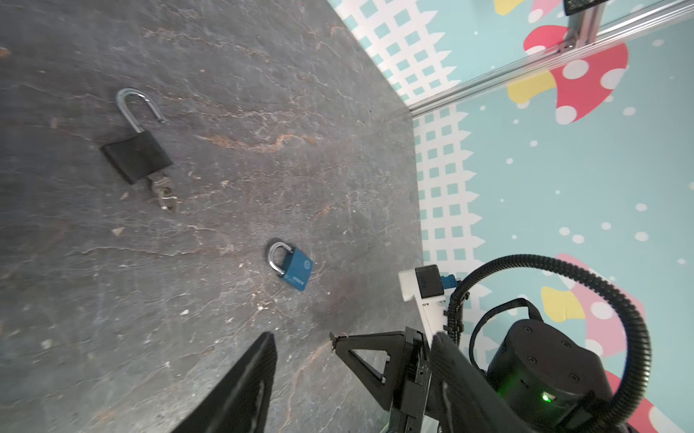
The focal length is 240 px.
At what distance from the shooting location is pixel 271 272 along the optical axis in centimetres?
27.3

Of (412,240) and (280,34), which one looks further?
(412,240)

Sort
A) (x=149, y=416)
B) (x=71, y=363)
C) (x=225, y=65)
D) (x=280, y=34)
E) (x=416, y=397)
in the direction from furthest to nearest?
(x=280, y=34) → (x=225, y=65) → (x=416, y=397) → (x=149, y=416) → (x=71, y=363)

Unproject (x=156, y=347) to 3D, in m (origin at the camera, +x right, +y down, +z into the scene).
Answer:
(-0.147, 0.097, 0.182)

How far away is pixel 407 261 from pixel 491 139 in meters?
0.41

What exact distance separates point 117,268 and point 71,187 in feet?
0.18

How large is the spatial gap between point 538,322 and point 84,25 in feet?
1.38

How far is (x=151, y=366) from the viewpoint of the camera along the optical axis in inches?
7.03

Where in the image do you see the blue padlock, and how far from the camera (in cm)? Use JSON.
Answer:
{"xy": [291, 266], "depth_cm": 28.0}

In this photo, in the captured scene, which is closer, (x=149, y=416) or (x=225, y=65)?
(x=149, y=416)

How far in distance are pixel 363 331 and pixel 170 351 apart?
11.16 inches

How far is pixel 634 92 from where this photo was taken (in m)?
0.53

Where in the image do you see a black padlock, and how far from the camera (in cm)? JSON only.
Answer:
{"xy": [136, 150], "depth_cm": 17.8}

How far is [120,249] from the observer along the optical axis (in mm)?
173

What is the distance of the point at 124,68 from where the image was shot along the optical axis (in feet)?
0.62

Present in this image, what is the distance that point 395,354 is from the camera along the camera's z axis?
25.8 cm

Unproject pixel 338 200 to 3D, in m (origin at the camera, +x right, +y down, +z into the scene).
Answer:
(-0.020, -0.013, 0.395)

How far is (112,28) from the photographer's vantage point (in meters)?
0.19

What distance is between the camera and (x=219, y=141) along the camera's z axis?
0.798 feet

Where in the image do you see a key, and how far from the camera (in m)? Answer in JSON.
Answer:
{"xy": [163, 195], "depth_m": 0.195}
